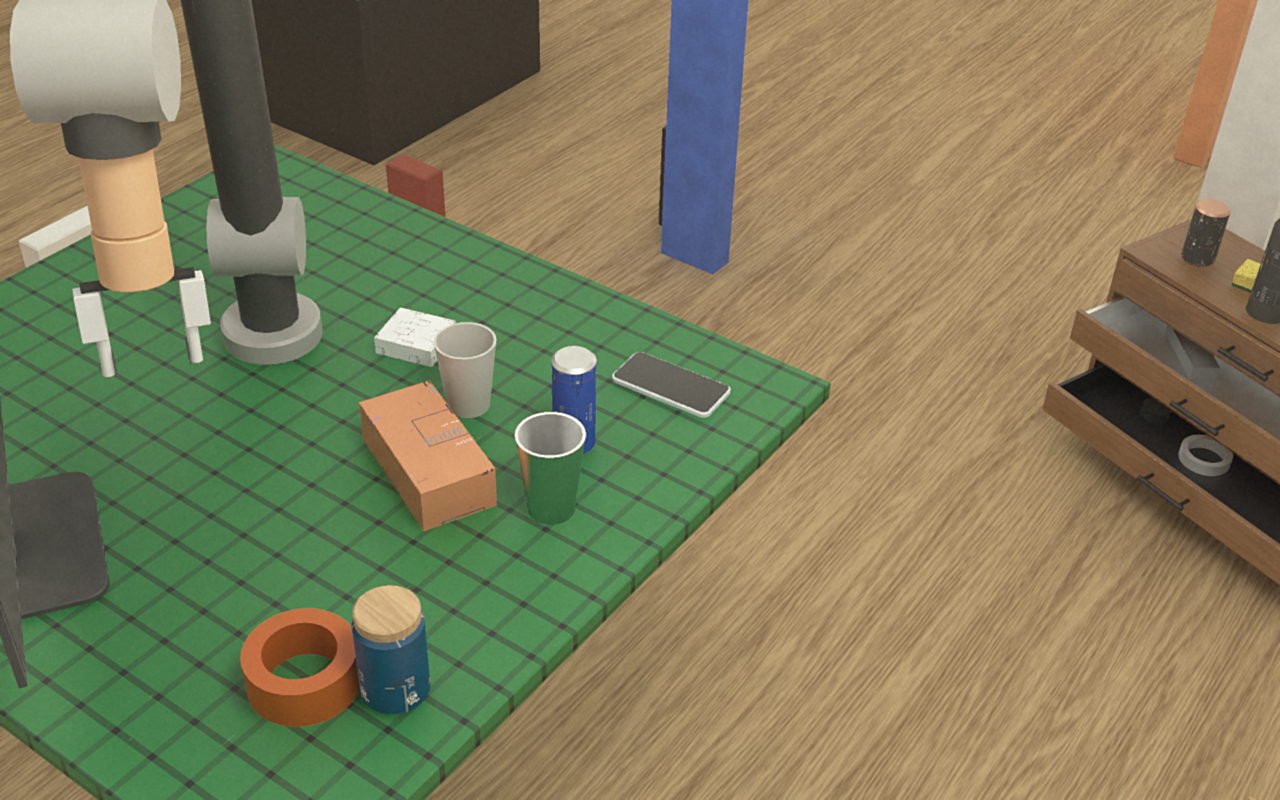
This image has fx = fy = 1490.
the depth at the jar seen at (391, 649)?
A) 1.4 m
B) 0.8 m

A

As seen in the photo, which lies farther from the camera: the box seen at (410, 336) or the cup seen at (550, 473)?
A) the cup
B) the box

B

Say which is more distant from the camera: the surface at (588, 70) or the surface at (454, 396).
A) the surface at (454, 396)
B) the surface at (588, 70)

B

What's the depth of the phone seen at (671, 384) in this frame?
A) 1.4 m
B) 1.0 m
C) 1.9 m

C

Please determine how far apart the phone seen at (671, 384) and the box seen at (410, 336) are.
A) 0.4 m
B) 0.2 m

A

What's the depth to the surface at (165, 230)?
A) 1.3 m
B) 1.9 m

A

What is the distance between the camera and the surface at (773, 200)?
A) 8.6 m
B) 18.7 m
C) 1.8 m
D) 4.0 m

D

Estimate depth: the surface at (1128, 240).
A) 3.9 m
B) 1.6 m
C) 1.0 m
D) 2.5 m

A

